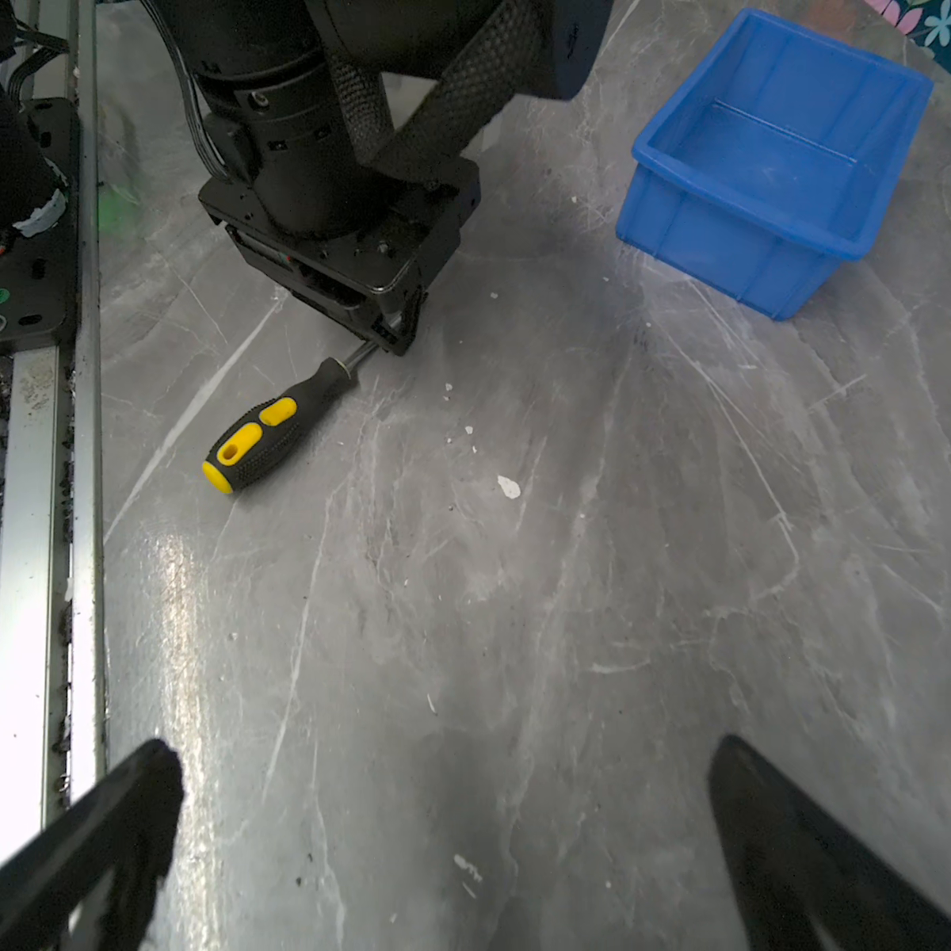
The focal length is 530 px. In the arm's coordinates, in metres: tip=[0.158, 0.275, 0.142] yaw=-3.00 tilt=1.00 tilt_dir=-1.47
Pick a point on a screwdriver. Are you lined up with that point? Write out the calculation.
Screwdriver: at (264, 437)
Spot straight below the gripper: (404, 778)
Error right in the image: about -0.069 m
Error up in the image: about 0.131 m
Image right, in the arm's axes = (cos(yaw), sin(yaw)) = (cos(-3.00), sin(-3.00)) = (-0.990, -0.141)
Image up, in the arm's axes = (-sin(yaw), cos(yaw)) = (0.141, -0.990)
Move = error right * image right + error up * image up = -0.069 * (-0.990, -0.141) + 0.131 * (0.141, -0.990) = (0.087, -0.120) m
Goal = tip + move = (0.158, 0.275) + (0.087, -0.120) = (0.245, 0.155) m
Length of the move = sqrt(0.087^2 + (-0.120)^2) = 0.148 m
Lined up (within 0.02 m)? 0.148 >= 0.02, so no
